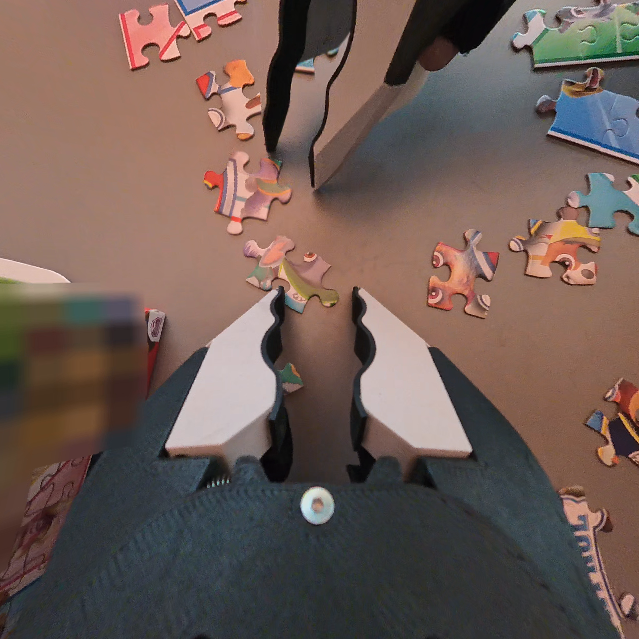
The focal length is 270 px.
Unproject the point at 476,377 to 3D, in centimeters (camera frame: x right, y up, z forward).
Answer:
(8.6, -3.2, 14.7)

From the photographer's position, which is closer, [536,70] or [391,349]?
[391,349]

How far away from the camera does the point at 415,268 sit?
0.509 ft

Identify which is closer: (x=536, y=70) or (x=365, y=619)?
(x=365, y=619)

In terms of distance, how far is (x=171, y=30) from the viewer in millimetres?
173

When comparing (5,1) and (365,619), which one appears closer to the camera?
(365,619)

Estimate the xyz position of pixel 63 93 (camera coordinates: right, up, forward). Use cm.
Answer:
(-16.3, 14.4, 17.1)

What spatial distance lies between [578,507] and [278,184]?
24.1 cm

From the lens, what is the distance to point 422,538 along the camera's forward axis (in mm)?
45

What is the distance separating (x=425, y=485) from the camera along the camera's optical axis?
0.06 meters

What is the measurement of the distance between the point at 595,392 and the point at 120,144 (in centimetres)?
31.1

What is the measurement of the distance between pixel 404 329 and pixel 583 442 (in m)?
0.13

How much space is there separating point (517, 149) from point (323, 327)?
0.16m

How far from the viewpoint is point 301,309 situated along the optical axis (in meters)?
0.15

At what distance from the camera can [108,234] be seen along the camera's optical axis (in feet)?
0.53

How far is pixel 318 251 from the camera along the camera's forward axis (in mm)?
157

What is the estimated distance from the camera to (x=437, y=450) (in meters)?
0.06

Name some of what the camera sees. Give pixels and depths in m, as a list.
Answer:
- grey worktop (104,173): 0.165 m
